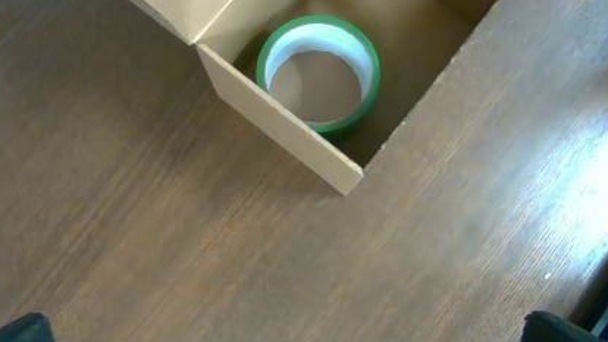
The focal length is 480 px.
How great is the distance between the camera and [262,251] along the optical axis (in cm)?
37.4

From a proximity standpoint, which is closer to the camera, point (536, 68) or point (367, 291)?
point (367, 291)

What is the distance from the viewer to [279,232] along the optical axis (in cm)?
37.7

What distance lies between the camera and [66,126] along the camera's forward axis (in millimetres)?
388

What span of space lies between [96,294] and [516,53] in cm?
39.4

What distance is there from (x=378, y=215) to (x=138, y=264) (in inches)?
7.57

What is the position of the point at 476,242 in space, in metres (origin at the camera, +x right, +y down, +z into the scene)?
(0.135, 0.057, 0.378)

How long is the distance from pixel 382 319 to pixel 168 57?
27.4 cm

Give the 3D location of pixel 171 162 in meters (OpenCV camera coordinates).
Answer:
(-0.108, -0.007, 0.385)

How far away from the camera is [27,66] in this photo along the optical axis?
0.40m

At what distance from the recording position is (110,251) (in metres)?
0.37

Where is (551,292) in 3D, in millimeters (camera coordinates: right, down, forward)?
(192, 95, 372)

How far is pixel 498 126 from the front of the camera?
1.290 feet

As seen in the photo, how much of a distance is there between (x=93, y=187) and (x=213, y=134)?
0.347 ft

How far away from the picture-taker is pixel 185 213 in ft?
1.24

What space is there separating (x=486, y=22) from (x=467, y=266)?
0.675 ft

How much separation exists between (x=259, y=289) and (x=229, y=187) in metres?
0.08

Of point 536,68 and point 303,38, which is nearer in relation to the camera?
point 303,38

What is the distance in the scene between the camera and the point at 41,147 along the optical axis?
1.264ft

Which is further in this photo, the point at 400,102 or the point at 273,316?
the point at 400,102

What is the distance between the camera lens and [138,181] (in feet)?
1.25
